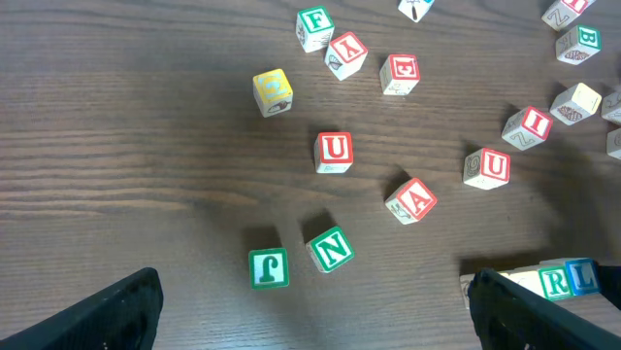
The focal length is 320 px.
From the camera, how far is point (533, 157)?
0.351 m
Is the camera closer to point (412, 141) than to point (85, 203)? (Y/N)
N
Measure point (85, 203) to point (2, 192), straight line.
0.067 m
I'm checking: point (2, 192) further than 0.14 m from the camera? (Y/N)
Y
